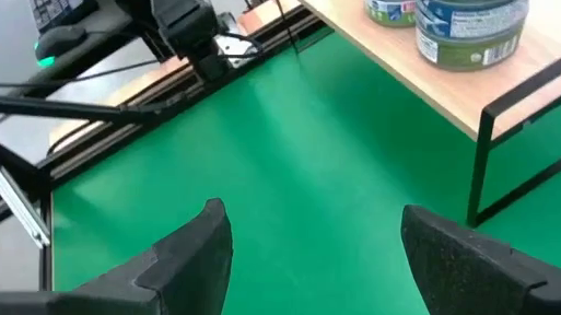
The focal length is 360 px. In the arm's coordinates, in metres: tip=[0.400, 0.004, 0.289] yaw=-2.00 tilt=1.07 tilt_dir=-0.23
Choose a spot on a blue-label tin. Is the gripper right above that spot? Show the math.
Blue-label tin: pixel (451, 20)
Where the gripper would land: below the image
Error right in the image ≈ 0.090 m
Error up in the image ≈ 0.192 m
Image right, in the arm's axes = (cos(yaw), sin(yaw)) = (cos(-2.00), sin(-2.00)) = (-0.416, -0.909)
Image up, in the arm's axes = (-sin(yaw), cos(yaw)) = (0.909, -0.416)
Move = error right × image right + error up × image up = 0.090 × (-0.416, -0.909) + 0.192 × (0.909, -0.416) = (0.137, -0.162) m
New position = tip + move = (0.400, 0.004) + (0.137, -0.162) = (0.537, -0.158) m
Distance to move = √(0.137² + (-0.162)²) = 0.212 m
Lined up (within 0.02 m)? 0.212 ≥ 0.02, so no
